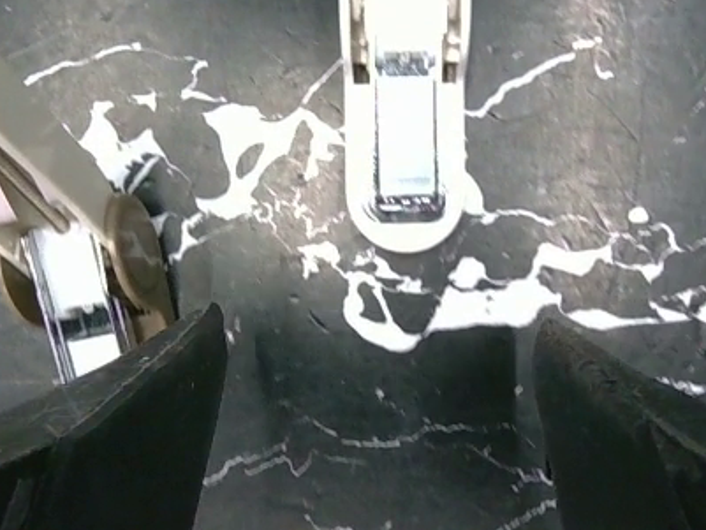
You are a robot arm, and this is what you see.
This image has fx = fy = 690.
Can you tell if pixel (266, 9) is more than 8.2 inches away from the camera? Return JSON. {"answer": false}
So is pixel (574, 333) further from the camera than 11 inches, would you say? Return JSON. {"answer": false}
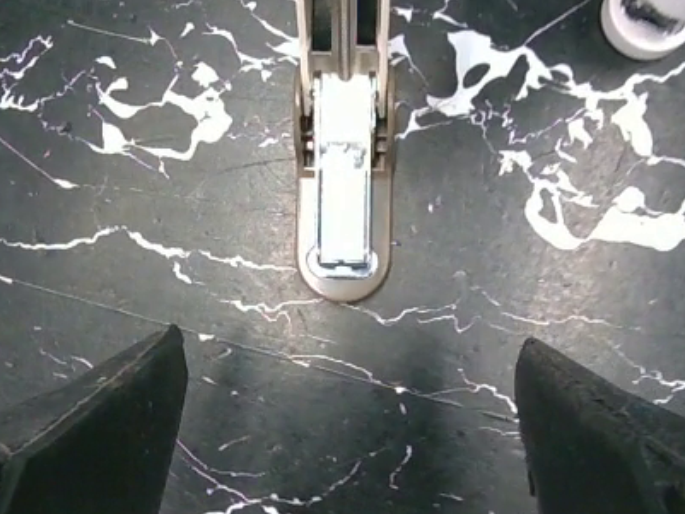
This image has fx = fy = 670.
Can you tell if pixel (617, 465) is more than 2 inches away from the camera? Return JSON. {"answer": true}
So is pixel (520, 233) further from the camera than 20 inches, would you say? Return JSON. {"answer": false}
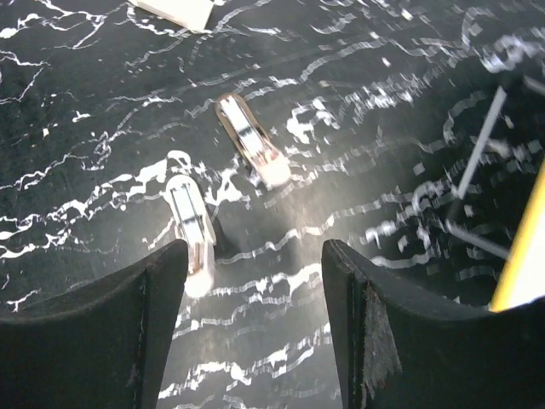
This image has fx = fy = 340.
Can you tell if pixel (303, 68) is more than 20 inches away from the camera? Return JSON. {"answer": false}
So is pixel (390, 361) further from the camera than 5 inches, would you say? Return JSON. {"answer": false}
